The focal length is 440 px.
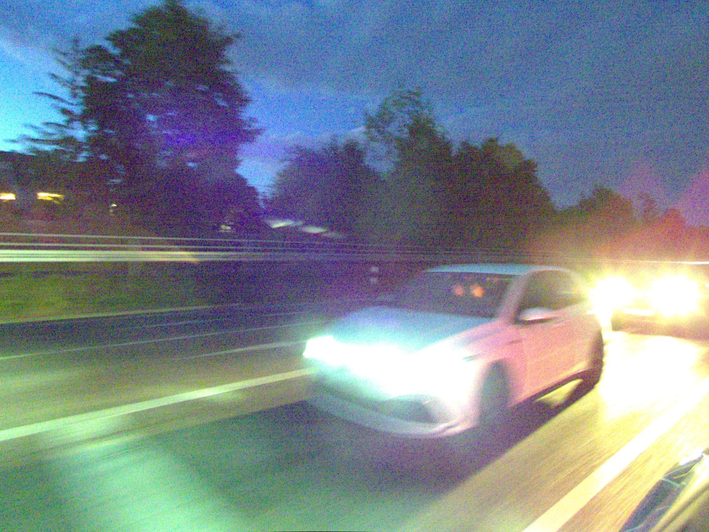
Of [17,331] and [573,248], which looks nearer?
[17,331]

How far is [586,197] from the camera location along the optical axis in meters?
52.6

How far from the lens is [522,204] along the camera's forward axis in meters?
34.2

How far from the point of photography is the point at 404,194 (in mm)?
28570

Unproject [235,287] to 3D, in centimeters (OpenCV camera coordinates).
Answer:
(-404, 69, 1458)

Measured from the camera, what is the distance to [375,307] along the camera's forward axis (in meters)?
4.90

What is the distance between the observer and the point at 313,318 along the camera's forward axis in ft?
36.7

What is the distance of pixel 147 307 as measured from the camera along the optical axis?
1171 centimetres

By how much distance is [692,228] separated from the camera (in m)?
76.9

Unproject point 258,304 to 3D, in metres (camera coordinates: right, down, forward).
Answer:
(-3.13, 1.21, 14.03)

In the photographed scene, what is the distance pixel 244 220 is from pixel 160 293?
1153 inches

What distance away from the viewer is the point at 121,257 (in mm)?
12771

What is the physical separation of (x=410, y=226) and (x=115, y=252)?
1889 cm

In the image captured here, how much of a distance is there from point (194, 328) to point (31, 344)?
2950 millimetres

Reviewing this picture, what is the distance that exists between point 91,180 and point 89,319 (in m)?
31.7

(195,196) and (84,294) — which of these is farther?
(195,196)

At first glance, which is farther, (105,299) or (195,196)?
(195,196)

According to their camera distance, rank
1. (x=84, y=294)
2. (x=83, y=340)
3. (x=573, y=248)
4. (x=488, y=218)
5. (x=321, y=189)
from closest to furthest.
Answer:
(x=83, y=340) < (x=84, y=294) < (x=321, y=189) < (x=488, y=218) < (x=573, y=248)

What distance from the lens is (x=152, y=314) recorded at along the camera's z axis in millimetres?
11368

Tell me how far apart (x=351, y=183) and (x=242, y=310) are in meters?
12.9

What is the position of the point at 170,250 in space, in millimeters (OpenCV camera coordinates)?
(-7348, -604, 17023)

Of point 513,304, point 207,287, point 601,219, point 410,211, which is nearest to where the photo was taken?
point 513,304

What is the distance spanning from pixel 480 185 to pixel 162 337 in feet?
90.8
